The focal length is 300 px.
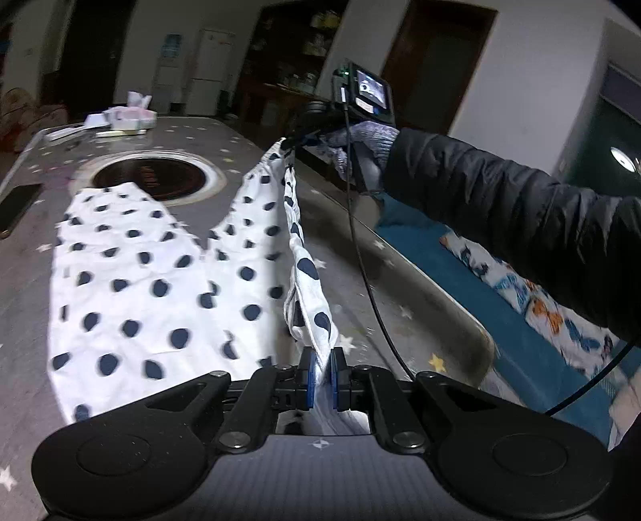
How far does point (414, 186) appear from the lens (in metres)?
0.317

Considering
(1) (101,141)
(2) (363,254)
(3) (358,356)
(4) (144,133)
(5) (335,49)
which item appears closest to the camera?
(3) (358,356)

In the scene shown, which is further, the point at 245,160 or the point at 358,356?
the point at 245,160

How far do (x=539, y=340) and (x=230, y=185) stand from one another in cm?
142.8

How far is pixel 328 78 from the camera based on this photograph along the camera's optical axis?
2.590 metres

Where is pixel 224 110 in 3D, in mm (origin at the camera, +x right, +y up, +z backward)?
(-1554, 2710, -3983)

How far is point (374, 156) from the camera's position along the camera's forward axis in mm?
340

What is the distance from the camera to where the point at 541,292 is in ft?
3.994

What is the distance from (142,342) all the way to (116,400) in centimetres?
6.2

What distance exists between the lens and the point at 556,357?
1066 millimetres

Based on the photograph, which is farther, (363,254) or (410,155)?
(363,254)

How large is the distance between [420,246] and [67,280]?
4.596 feet

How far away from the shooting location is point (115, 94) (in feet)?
9.912

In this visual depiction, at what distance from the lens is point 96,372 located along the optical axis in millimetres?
172

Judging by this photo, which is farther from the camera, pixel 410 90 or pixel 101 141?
pixel 410 90

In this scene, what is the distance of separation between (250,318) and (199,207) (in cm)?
24.7

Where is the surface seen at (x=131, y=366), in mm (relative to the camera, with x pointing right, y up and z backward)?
(-149, -66, -191)

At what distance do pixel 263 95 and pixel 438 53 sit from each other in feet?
5.111

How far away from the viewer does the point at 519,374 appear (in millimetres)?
915

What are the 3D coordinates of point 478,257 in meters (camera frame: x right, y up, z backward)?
(0.816, 0.130, -1.412)

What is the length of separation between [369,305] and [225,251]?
193mm

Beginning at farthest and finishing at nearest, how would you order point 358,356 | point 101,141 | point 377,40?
point 377,40 → point 101,141 → point 358,356

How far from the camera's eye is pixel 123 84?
2.992m
